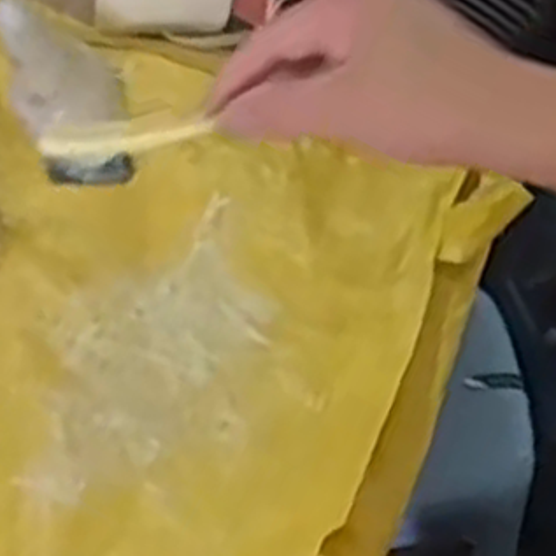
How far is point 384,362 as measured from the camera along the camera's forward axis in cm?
70.4

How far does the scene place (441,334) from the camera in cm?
74.6

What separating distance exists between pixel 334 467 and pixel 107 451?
12.6 cm

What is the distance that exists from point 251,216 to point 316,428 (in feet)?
0.476

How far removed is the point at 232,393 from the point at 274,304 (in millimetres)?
64

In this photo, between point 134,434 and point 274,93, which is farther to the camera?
point 134,434

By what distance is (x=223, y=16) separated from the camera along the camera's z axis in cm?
81.8

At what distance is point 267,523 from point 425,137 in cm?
25.4

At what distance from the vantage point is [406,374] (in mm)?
703

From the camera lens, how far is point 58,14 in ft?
2.728

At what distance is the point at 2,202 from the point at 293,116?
0.344 m

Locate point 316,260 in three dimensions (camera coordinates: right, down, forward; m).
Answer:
(0.023, -0.010, 0.739)

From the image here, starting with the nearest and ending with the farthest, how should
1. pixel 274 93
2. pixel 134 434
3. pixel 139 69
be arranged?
pixel 274 93 → pixel 134 434 → pixel 139 69

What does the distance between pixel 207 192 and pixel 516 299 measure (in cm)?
76.8

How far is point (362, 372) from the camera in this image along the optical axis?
0.701 meters

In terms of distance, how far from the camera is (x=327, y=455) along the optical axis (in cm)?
67.2

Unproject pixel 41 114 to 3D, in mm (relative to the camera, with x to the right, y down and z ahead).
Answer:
(-147, -101, 753)

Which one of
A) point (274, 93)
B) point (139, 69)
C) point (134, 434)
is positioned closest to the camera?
point (274, 93)

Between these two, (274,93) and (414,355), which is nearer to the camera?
(274,93)

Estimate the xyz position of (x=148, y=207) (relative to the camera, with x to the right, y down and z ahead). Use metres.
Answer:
(-0.083, -0.045, 0.777)

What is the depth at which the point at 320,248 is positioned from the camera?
741 mm

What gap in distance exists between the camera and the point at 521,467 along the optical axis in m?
1.162
